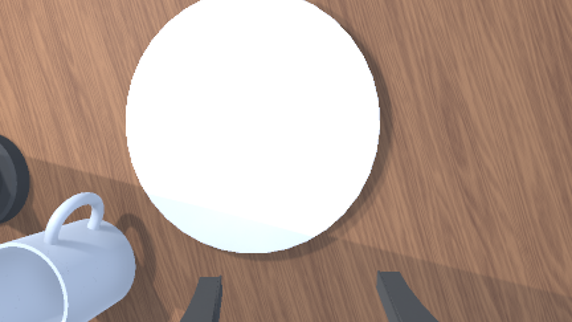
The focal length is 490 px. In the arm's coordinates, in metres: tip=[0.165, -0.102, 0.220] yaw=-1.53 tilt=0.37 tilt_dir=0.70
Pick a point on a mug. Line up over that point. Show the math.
Mug: at (32, 289)
Spot straight below the gripper: (348, 191)
Offset right in the picture ≈ -0.275 m
Offset up in the picture ≈ -0.082 m
Picture right, in the arm's axes = (cos(yaw), sin(yaw)) = (cos(-1.53), sin(-1.53)) = (0.041, -0.999)
Picture up, in the arm's axes = (-sin(yaw), cos(yaw)) = (0.999, 0.041)
Move = offset right × picture right + offset up × picture up = -0.275 × (0.041, -0.999) + (-0.082) × (0.999, 0.041) = (-0.093, 0.271) m
New position = tip + move = (0.165, -0.102) + (-0.093, 0.271) = (0.072, 0.169) m
Length of the move = √((-0.093)² + 0.271²) = 0.287 m
Already lined up (within 0.02 m)? 0.287 ≥ 0.02, so no
